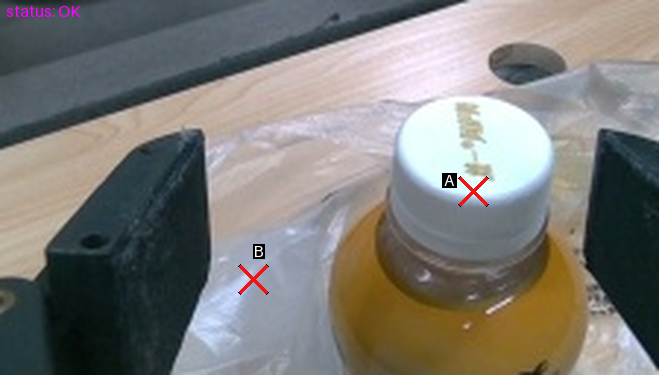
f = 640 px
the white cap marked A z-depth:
4.3 in
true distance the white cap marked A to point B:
5.4 in
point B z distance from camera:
9.1 in
